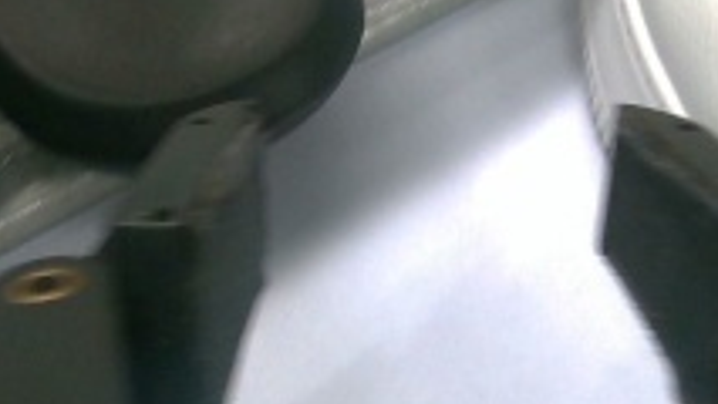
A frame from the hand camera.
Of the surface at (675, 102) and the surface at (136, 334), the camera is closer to the surface at (136, 334).
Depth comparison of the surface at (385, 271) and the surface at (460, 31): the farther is the surface at (460, 31).
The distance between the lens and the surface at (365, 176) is 17.6cm.
